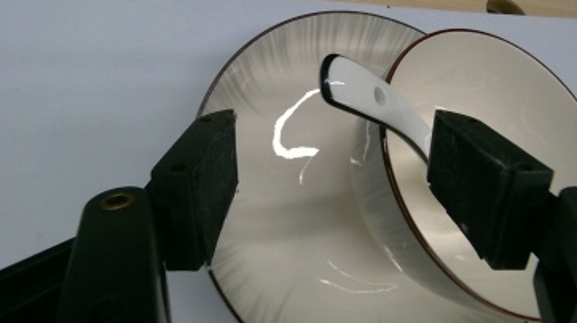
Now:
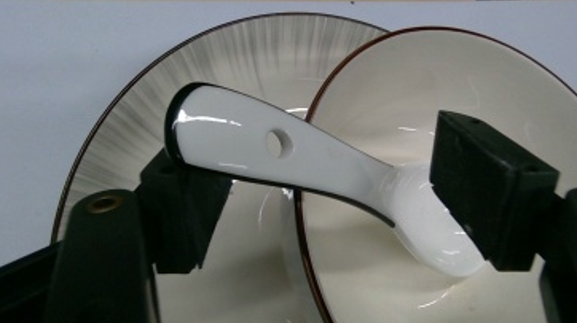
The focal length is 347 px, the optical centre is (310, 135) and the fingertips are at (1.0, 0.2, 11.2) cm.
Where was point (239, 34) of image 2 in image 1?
[310, 26]
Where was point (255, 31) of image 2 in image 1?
[322, 24]
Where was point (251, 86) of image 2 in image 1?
[313, 69]
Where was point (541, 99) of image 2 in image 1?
[540, 91]
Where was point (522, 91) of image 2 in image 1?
[527, 84]
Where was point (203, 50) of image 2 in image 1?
[284, 36]
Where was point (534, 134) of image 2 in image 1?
[529, 120]
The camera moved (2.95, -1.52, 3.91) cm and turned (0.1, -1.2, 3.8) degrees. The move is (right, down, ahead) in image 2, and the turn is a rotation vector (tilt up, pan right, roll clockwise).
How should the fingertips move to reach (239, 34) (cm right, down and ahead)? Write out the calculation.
Match in image 1: (310, 26)
Lens distortion: small
Corrected for the turn = (310, 26) rotated by (-0.1, 1.2, -3.8) degrees = (310, 27)
Parallax in x = 310 - 239 = 71 px
Pixels from centre = 310 - 310 = 0 px
Depth = (focal length * move right - pixels from centre * move ahead) / parallax = (347 * 2.95 - 0 * 3.91) / 71 = (1023.65 - 0) / 71 = 1023.65 / 71 = 14.4 cm
Right of the camera = (x - centre x) * depth / focal length = (239 - 310) * 14.4 / 347 = -2.9 cm
Down from the camera = (y - centre y) * depth / focal length = (34 - 135) * 14.4 / 347 = -4.2 cm
Offset = (right, down, depth) - fingertips = (-2.9, -4.2, 14.4) - (1.0, 0.2, 11.2) = (-3.9, -4.4, 3.2) cm
Between the fingers? no
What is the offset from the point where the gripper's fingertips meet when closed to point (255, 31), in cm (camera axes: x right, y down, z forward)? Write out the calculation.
Match in image 1: (322, 24)
Lens distortion: small
Corrected for the turn = (322, 24) rotated by (-0.1, 1.2, -3.8) degrees = (322, 24)
Parallax in x = 322 - 255 = 67 px
Pixels from centre = 322 - 310 = 12 px
Depth = (focal length * move right - pixels from centre * move ahead) / parallax = (347 * 2.95 - 12 * 3.91) / 67 = (1023.65 - 46.92) / 67 = 976.73 / 67 = 14.6 cm
Right of the camera = (x - centre x) * depth / focal length = (255 - 310) * 14.6 / 347 = -2.3 cm
Down from the camera = (y - centre y) * depth / focal length = (31 - 135) * 14.6 / 347 = -4.4 cm
Offset = (right, down, depth) - fingertips = (-2.3, -4.4, 14.6) - (1.0, 0.2, 11.2) = (-3.3, -4.6, 3.4) cm
Between the fingers? no
